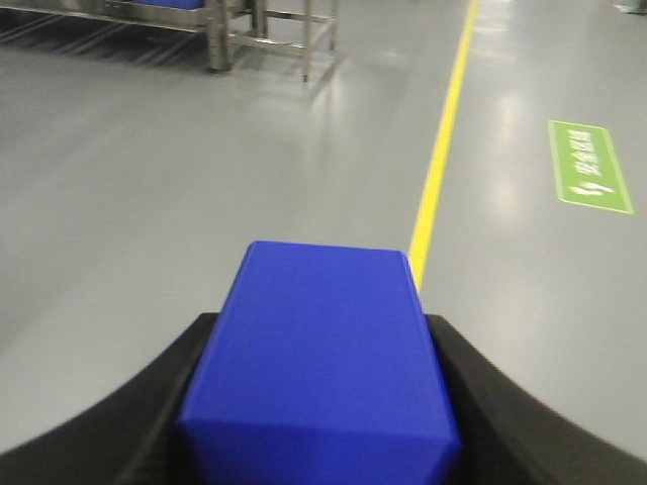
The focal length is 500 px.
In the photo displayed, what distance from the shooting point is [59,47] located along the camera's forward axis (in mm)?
3072

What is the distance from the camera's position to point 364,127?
2.401 m

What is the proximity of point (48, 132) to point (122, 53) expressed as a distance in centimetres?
102.7

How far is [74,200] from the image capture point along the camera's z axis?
1.840 metres

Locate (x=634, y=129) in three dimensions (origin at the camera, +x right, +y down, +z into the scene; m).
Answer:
(1.555, -0.478, 2.506)

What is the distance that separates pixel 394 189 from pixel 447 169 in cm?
29.8

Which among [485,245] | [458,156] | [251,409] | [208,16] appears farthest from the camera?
[208,16]

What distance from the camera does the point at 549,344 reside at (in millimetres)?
1409

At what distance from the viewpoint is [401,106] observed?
261.3 cm

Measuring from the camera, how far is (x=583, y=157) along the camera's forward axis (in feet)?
7.424

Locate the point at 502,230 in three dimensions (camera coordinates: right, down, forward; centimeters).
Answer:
(65.3, 1.9, 180.8)

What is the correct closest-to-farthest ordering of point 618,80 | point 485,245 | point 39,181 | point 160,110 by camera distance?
point 485,245 → point 39,181 → point 160,110 → point 618,80

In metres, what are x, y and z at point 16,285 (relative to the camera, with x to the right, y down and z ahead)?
(-0.903, 0.177, 1.494)

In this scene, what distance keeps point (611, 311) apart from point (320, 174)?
113.3cm

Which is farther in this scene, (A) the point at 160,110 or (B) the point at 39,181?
(A) the point at 160,110

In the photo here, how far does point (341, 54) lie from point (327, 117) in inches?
35.86

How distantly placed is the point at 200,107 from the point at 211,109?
62 millimetres

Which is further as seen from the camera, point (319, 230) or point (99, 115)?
point (99, 115)

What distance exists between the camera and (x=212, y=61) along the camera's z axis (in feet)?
9.318

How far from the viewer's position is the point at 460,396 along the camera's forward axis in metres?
0.089

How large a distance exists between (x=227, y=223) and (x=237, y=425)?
171.8 cm

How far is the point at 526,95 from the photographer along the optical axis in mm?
2791

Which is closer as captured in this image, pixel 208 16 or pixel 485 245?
pixel 485 245
